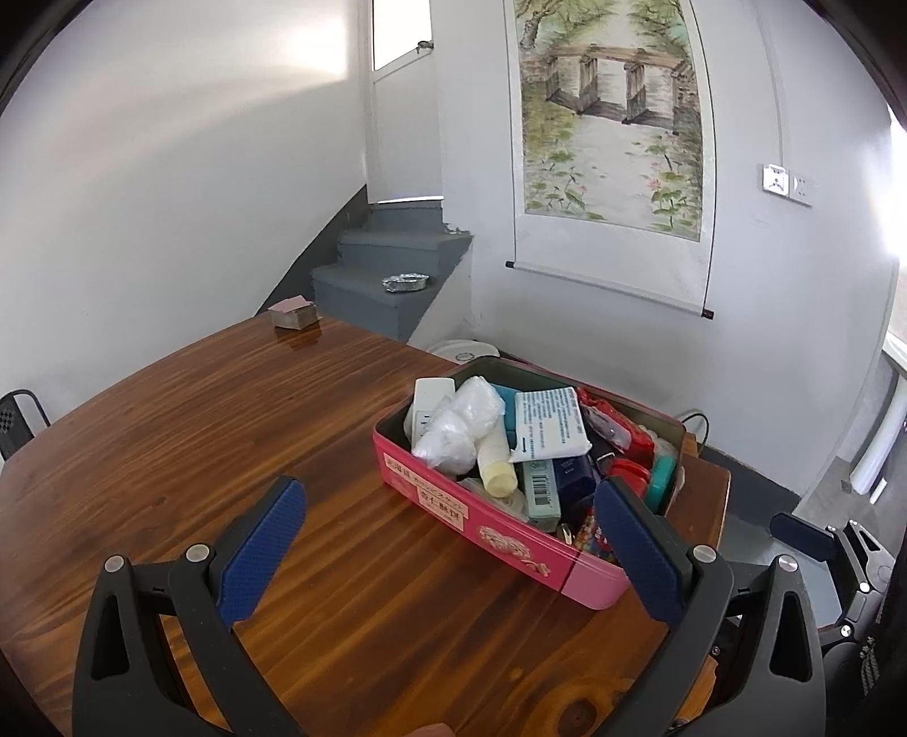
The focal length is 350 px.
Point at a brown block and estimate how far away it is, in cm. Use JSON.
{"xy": [291, 313], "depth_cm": 65.7}
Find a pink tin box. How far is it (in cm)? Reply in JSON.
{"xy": [498, 530], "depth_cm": 22.4}
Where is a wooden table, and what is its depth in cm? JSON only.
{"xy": [227, 430], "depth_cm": 39.5}
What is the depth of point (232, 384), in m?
0.497
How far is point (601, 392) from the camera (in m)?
0.330
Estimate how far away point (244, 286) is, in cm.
166.5
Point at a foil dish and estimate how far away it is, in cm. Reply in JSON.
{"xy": [406, 282], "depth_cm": 139.3}
